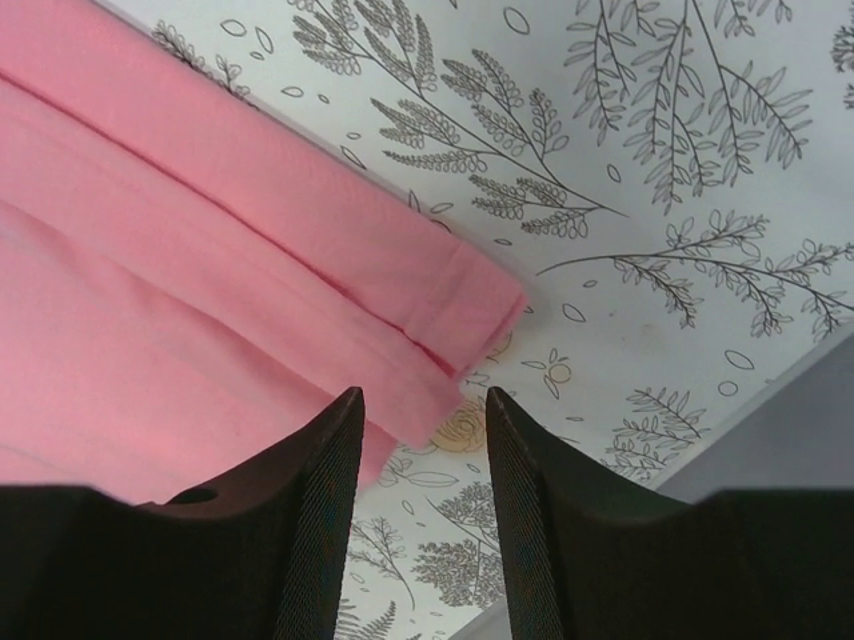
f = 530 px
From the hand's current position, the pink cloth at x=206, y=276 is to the left.
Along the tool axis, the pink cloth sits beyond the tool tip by 4.3 cm.
